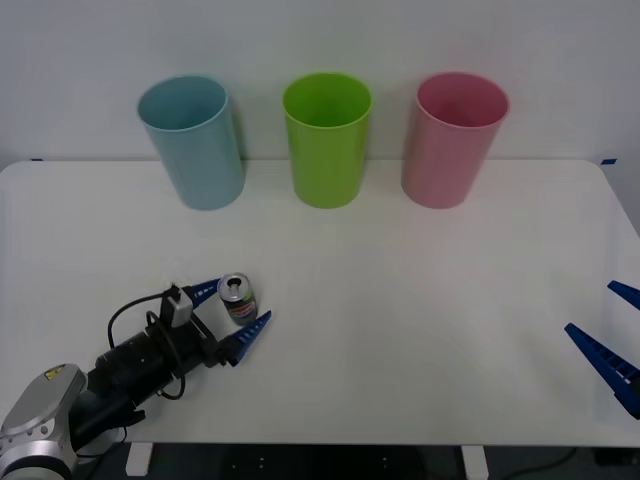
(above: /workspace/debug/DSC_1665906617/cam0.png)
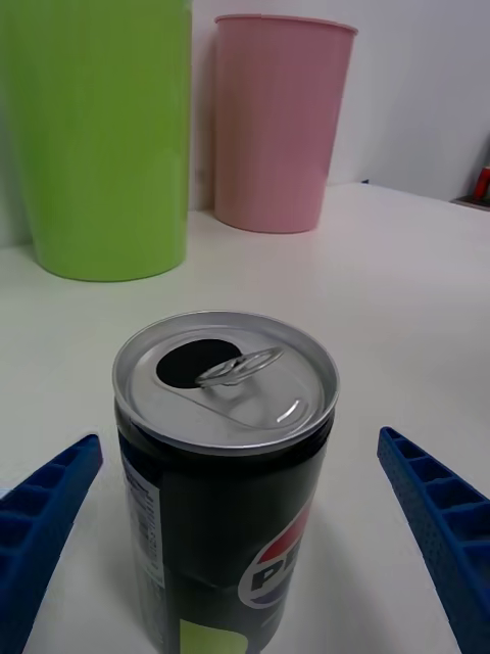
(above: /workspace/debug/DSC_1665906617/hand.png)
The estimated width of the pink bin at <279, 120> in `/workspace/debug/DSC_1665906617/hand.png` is 148 millimetres.
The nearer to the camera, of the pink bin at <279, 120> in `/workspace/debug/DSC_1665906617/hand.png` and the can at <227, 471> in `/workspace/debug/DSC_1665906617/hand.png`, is the can.
